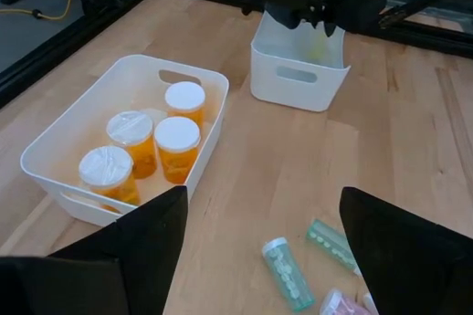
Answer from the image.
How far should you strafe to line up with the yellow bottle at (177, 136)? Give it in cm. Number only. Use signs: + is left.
7.1
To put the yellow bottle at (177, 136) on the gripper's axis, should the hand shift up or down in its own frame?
down
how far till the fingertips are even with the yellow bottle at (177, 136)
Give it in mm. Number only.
193
